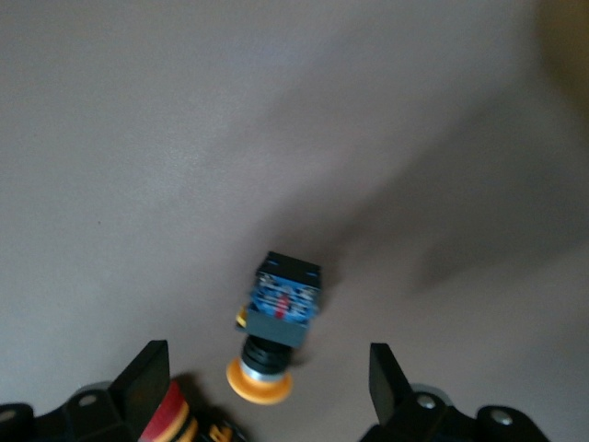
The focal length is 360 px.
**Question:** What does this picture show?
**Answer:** A slightly blurry view of a plain gray surface with a small blue and black device that has a round yellow-orange end, a partly visible red and yellow object at the bottom edge, and two black gripper fingers.

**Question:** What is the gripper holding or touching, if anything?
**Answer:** The gripper doesn't appear to be holding anything; its black fingers are open and apart.

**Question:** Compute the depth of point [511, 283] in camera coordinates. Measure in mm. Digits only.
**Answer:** 200

